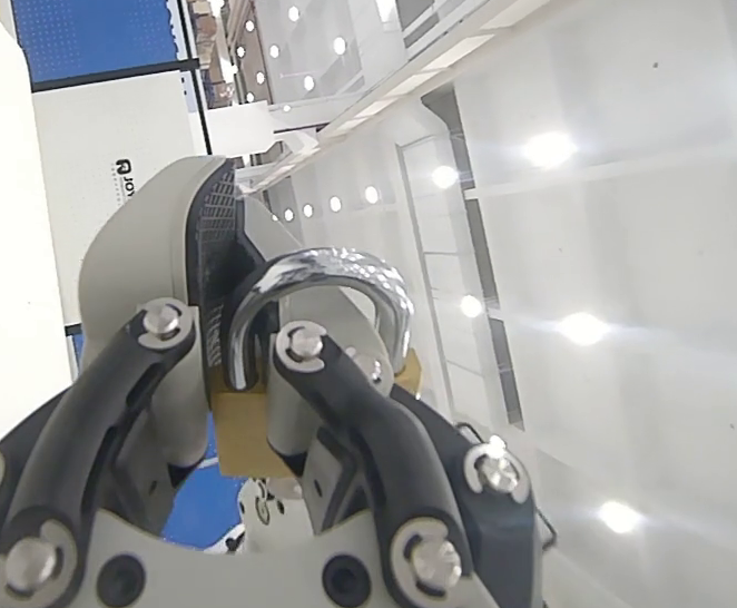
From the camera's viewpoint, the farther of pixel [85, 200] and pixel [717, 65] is pixel [717, 65].
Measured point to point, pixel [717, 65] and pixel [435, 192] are 4.0 metres apart.
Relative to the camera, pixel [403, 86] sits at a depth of 7.5 metres.
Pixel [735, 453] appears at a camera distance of 6.5 metres.
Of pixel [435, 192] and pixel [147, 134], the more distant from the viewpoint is pixel [435, 192].
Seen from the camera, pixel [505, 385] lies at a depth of 9.0 metres.
